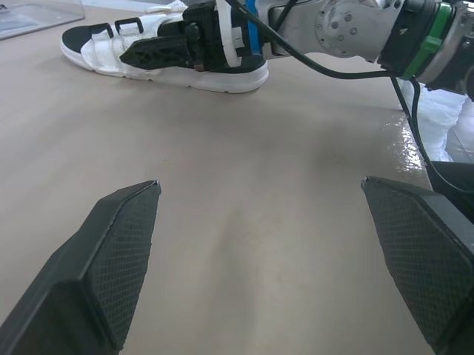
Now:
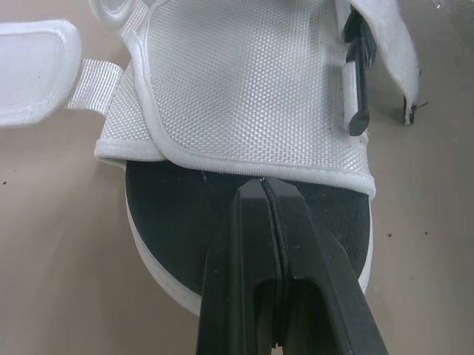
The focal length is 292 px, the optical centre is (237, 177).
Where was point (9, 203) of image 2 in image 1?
out of view
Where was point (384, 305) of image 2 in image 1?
out of view
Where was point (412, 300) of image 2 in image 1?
out of view
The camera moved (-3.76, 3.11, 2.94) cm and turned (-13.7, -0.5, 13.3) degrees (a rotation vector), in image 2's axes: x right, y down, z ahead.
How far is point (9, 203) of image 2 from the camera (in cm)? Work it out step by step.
Match in image 1: out of view, so can't triangulate
Depth by eye ≈ 14.0 cm
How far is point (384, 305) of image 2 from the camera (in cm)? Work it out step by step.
Match in image 1: out of view, so can't triangulate
Depth by eye ≈ 10.8 cm
